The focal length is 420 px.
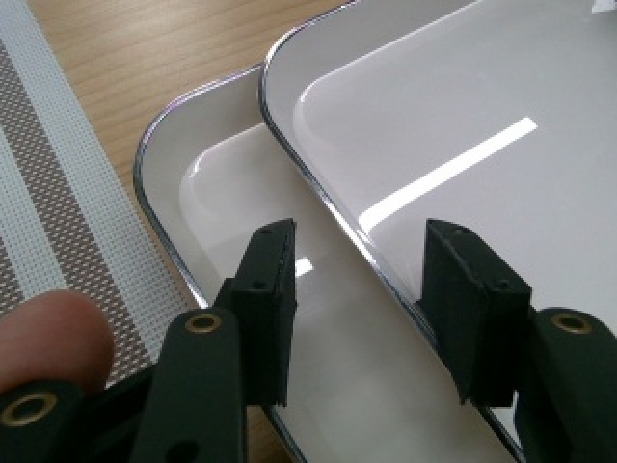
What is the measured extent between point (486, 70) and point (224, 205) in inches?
4.85

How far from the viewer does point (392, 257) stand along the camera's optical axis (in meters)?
0.122

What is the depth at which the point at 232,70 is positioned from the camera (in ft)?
0.550

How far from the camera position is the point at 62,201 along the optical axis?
0.135 m

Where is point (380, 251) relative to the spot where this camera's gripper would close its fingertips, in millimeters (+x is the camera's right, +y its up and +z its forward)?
(7, 2, 9)

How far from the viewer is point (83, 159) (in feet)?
0.469

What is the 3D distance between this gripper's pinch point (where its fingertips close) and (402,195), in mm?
35

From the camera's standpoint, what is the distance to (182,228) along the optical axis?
0.426 feet

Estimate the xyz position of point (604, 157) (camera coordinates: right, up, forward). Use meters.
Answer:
(0.114, 0.029, 0.155)

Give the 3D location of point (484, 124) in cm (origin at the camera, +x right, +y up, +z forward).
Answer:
(6.9, 4.2, 16.0)

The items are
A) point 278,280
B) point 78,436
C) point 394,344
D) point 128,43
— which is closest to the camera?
point 78,436

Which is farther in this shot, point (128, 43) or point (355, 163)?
point (128, 43)

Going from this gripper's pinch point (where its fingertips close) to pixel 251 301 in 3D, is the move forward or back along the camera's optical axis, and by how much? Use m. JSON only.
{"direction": "back", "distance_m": 0.040}

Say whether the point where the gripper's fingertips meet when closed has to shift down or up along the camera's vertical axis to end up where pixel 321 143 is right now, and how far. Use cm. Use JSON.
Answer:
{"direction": "up", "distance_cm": 3.8}

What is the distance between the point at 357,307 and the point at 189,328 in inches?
2.47

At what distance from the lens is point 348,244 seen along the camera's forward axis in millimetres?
124

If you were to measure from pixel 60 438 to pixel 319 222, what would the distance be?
3.49 inches

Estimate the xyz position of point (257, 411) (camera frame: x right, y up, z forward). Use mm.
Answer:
(-13, -48, 111)

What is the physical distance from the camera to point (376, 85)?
16.2 centimetres

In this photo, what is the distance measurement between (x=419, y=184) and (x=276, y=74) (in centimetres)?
6.0

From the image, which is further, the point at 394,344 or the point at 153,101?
the point at 153,101

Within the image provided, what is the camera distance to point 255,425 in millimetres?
110

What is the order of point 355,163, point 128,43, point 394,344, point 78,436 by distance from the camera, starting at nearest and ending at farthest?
point 78,436, point 394,344, point 355,163, point 128,43

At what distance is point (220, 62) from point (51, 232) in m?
0.090

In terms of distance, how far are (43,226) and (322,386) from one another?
0.097m

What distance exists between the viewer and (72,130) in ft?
0.486

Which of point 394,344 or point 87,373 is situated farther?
point 394,344
